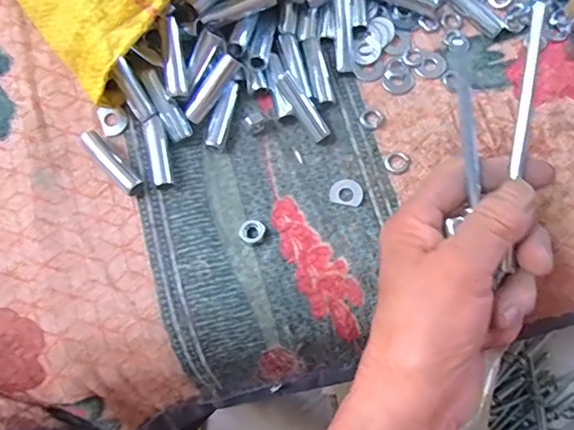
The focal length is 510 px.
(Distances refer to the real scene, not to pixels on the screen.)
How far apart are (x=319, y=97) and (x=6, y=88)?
0.180 m

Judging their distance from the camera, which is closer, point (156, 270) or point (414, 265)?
point (414, 265)

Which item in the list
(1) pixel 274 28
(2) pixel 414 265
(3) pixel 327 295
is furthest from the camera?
(1) pixel 274 28

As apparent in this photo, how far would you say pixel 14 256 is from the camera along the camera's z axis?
0.889 ft

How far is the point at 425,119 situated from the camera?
0.999ft

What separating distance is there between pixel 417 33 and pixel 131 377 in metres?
0.264

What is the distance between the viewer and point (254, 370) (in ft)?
0.994

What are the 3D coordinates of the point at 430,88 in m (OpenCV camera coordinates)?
(0.086, -0.076, 0.309)

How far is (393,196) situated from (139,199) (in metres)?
0.142

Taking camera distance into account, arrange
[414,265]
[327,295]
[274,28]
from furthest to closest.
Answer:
[274,28]
[327,295]
[414,265]

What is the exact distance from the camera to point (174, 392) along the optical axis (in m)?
0.305

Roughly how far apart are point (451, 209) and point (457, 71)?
0.364ft

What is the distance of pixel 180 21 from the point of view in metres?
0.287

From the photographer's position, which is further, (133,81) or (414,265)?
(133,81)

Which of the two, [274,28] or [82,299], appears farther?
[274,28]

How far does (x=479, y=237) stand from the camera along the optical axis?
0.727ft

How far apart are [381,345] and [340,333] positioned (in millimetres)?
71

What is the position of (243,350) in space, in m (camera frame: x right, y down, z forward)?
(-0.024, 0.075, 0.285)

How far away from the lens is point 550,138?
30.1cm

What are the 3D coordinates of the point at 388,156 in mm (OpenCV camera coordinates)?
(59, -34, 298)

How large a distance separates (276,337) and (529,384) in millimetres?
524

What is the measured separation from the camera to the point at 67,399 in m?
0.271

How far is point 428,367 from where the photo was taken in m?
0.206
